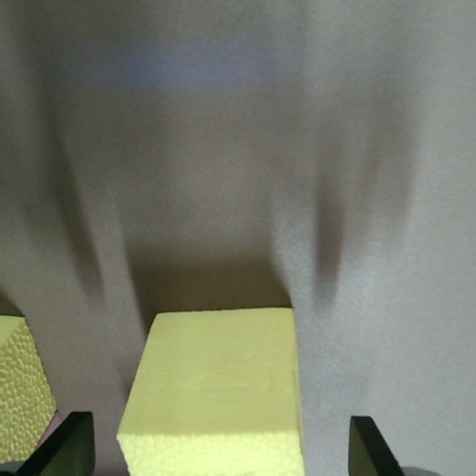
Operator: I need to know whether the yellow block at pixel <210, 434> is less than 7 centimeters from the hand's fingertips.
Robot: yes
